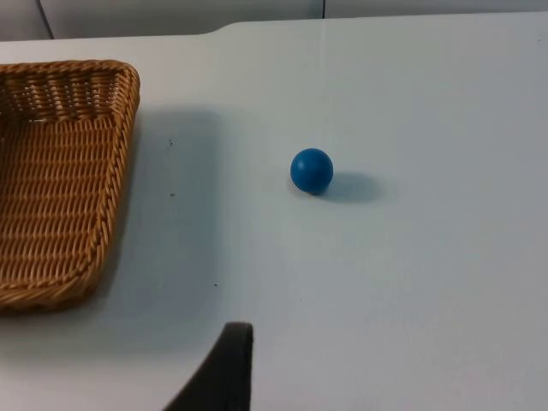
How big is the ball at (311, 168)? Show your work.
Actual size ≈ 4.4 cm
Edge pixels: (304, 192), (318, 149)
Size in pixels = √((318 − 304)² + (192 − 149)²) = 45 px
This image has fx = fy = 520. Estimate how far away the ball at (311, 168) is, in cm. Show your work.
Distance from the camera = focal length × actual size ÷ size in pixels = 520 × 4.4 ÷ 45 = 50.8 cm
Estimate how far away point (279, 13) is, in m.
0.776
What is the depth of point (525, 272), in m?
0.457
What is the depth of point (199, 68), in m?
0.675
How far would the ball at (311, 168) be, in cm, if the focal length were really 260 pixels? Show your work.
Distance from the camera = focal length × actual size ÷ size in pixels = 260 × 4.4 ÷ 45 = 25.4 cm
